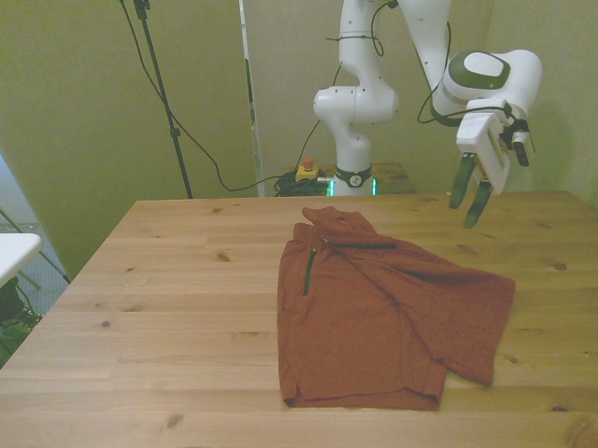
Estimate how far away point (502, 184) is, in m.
0.722
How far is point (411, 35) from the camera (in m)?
0.804
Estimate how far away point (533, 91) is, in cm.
66.5
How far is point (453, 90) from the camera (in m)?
0.704
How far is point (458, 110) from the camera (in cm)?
74.9
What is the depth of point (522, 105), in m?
0.659
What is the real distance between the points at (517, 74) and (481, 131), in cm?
16.8
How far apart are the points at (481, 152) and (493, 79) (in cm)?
14.7
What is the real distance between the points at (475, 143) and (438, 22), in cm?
34.6
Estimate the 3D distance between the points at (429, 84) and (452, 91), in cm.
13.5
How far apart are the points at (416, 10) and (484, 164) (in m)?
0.364
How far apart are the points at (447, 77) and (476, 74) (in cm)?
5.7
